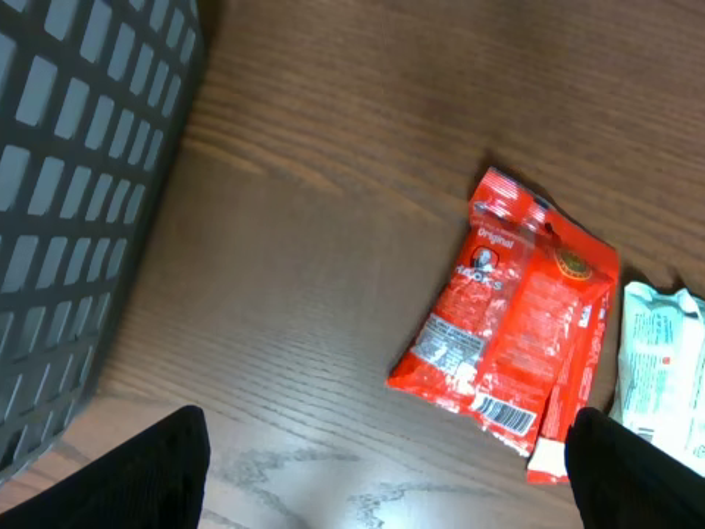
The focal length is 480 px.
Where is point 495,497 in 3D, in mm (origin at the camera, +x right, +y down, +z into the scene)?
(105, 170, 340)

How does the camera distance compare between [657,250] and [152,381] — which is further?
[152,381]

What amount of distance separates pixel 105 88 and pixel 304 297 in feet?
0.590

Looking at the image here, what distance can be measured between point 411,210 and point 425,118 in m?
0.068

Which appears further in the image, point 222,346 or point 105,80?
point 222,346

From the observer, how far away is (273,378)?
35.3 cm

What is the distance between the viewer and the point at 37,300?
239 mm

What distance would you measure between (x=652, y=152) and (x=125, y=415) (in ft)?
1.417

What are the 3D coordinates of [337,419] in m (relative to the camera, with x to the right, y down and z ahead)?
(-0.011, 0.113, 0.349)

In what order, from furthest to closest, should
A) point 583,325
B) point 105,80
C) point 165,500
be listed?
point 583,325, point 105,80, point 165,500

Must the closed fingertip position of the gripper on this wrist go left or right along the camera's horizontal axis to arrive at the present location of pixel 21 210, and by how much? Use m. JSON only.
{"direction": "left", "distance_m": 0.143}

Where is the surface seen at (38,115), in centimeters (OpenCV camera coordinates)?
(-12.5, -5.9, 19.7)

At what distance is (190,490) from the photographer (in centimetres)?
9.3

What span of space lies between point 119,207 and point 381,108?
18.6 centimetres

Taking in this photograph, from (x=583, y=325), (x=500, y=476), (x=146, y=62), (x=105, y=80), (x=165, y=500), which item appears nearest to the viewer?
(x=165, y=500)

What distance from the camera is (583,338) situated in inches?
12.58

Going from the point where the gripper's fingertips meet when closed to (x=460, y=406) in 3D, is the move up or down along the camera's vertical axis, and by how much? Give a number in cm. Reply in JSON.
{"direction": "down", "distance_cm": 6.3}

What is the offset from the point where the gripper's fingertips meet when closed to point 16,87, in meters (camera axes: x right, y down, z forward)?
(-0.128, -0.099, 0.087)

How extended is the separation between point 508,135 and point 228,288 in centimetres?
23.3

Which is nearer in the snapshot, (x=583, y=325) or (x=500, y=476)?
(x=583, y=325)

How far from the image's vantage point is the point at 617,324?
33.1 cm

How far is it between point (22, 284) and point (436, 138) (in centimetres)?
26.2

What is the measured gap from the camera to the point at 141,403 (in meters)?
0.361

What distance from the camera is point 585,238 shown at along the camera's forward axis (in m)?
0.325

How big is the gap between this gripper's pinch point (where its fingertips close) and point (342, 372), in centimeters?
25.8

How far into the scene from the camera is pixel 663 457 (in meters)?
0.068

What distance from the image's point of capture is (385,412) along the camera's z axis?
34.6 cm
